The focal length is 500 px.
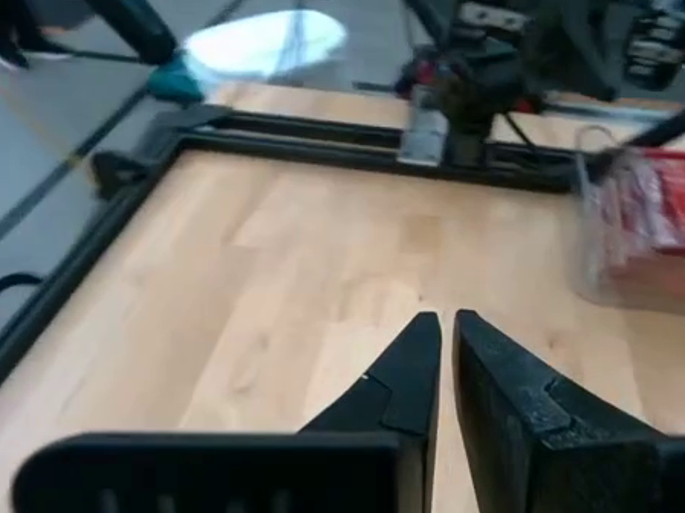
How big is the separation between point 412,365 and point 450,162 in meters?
0.551

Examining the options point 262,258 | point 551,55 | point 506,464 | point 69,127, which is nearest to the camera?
point 506,464

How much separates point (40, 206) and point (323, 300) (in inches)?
74.20

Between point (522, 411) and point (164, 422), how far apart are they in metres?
0.404

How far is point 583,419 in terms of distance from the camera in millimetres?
59

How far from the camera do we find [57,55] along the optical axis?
2897mm

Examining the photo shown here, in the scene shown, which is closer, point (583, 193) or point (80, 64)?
point (583, 193)

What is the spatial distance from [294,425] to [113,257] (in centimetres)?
27.9

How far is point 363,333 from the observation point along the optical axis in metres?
0.459

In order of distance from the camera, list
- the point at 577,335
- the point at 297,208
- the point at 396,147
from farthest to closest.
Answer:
1. the point at 396,147
2. the point at 297,208
3. the point at 577,335

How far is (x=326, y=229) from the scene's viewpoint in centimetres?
55.7

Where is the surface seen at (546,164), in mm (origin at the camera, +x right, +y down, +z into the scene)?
(253, -115, 587)

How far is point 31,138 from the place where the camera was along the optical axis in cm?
233.1

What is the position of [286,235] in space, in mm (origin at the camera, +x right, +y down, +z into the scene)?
(-59, -23, 553)

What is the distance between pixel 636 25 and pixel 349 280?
1.076 ft

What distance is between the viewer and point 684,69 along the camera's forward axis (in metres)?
0.344

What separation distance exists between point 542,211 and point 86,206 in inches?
73.13

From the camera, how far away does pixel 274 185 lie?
0.616 metres

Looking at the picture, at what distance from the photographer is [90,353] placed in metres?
0.466

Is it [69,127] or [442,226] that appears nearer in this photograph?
[442,226]

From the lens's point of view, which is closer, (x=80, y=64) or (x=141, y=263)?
(x=141, y=263)

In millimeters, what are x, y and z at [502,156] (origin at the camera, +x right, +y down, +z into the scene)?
(201, -126, 603)

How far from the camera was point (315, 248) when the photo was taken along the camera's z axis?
1.770ft
